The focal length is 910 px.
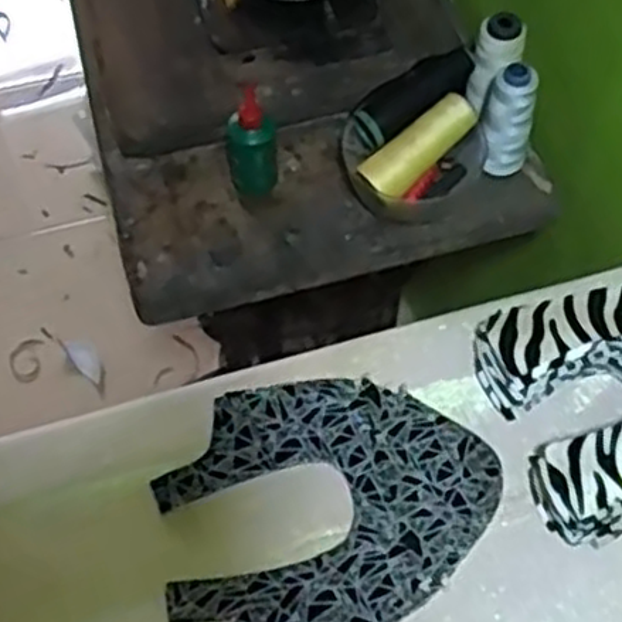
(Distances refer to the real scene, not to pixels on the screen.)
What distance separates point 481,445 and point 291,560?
15.8 cm

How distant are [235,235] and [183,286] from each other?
0.226 ft

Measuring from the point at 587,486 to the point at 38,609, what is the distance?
0.38m

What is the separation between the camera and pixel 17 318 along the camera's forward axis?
5.357 ft

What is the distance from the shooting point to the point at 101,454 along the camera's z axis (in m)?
0.68

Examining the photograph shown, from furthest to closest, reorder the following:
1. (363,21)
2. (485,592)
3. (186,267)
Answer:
(363,21) > (186,267) > (485,592)

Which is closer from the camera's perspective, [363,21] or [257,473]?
[257,473]

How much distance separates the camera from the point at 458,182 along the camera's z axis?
80.8cm

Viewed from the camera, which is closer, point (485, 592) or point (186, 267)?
point (485, 592)

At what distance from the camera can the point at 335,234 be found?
0.80 metres

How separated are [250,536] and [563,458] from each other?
224mm

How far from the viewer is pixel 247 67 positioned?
2.882ft

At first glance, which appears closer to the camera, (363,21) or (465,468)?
(465,468)

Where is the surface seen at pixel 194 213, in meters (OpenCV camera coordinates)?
(-0.105, -0.089, 0.815)

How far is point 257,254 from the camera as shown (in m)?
0.79

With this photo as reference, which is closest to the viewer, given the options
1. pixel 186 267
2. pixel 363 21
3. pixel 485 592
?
pixel 485 592

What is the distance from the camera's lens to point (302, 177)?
839mm

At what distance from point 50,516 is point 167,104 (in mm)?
374

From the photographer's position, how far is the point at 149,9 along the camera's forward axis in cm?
92.3

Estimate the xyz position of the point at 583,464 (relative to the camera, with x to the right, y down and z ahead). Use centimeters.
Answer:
(18.4, 10.2, 63.7)

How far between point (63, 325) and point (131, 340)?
131 millimetres

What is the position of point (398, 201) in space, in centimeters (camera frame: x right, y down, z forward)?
(7.5, -9.5, 78.3)

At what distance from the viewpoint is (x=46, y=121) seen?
189.2 centimetres
